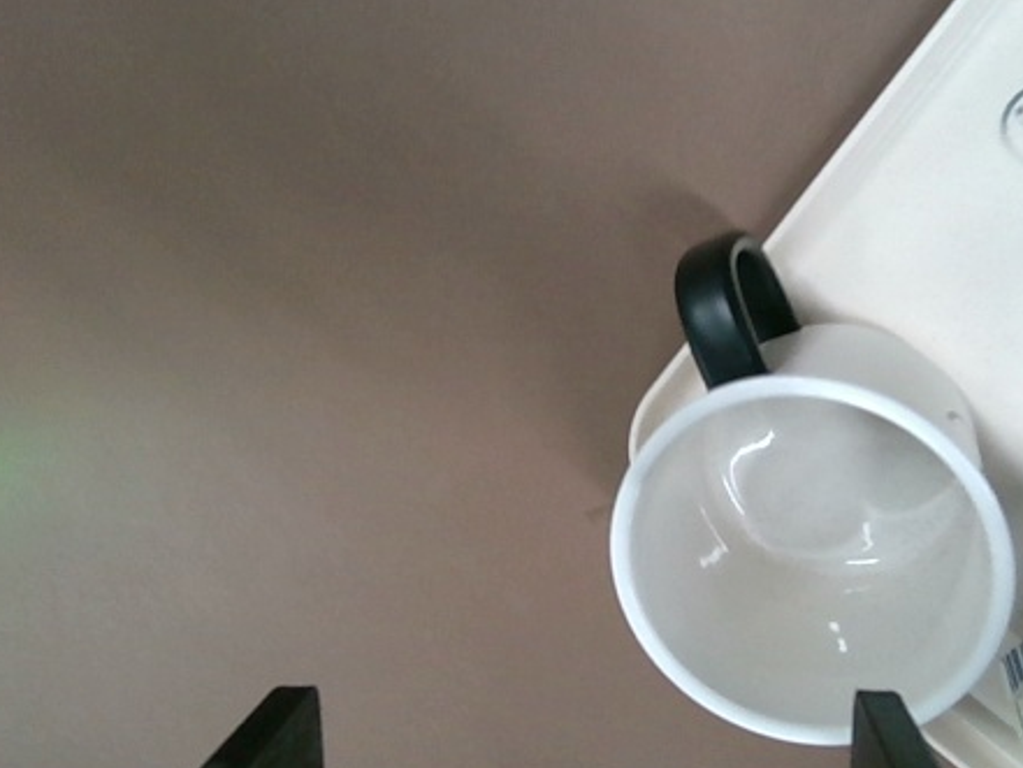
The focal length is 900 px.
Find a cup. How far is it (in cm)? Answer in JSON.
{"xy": [813, 546], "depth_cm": 30.3}
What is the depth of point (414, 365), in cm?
33.2
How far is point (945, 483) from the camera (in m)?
0.284
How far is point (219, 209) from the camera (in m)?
0.337
